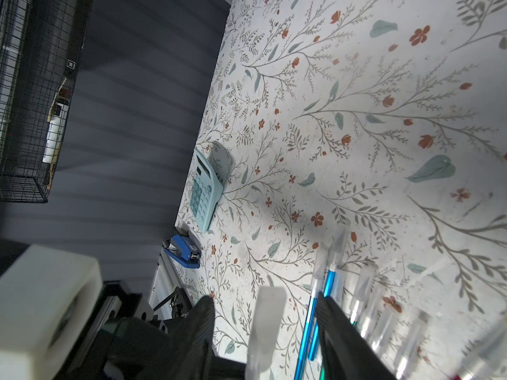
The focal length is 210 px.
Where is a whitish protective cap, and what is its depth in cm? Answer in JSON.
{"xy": [340, 239], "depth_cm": 22.3}
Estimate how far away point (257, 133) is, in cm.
38.3
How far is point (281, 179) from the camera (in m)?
0.32
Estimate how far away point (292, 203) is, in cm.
29.1
